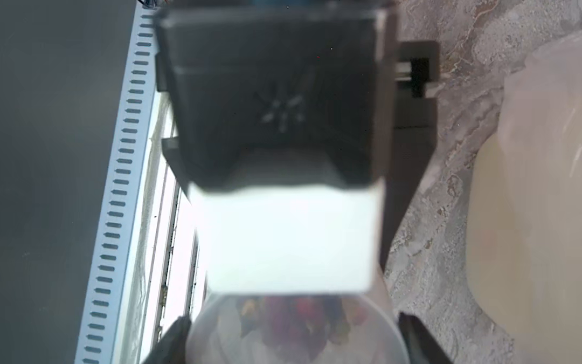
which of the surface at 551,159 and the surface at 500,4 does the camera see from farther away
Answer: surface at 500,4
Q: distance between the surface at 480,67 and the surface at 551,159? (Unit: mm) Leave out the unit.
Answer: 240
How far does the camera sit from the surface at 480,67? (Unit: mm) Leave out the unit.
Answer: 387
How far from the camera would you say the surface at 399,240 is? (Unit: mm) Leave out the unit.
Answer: 388
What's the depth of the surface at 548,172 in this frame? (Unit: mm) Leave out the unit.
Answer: 186
